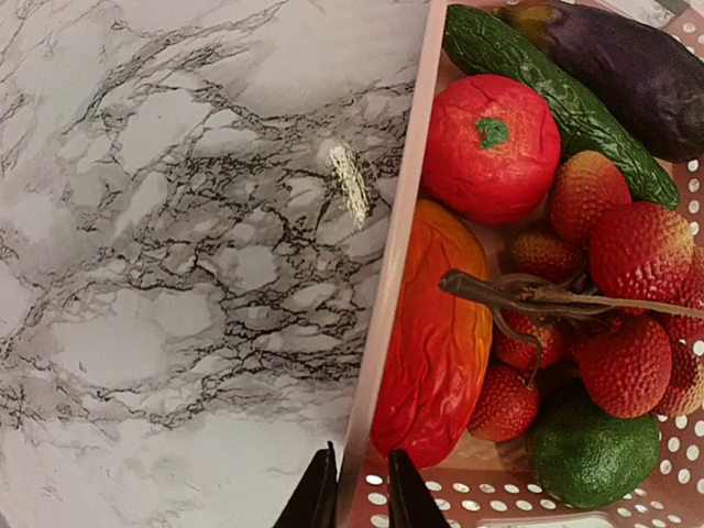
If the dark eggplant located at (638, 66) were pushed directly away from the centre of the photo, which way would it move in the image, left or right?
right

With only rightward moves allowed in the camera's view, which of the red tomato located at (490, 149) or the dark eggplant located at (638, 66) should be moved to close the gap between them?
the red tomato

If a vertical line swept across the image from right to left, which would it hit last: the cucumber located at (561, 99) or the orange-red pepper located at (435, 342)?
the orange-red pepper

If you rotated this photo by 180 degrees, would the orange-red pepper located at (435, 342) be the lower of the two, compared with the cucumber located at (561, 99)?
no

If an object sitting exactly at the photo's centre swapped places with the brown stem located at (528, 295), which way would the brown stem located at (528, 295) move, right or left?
left

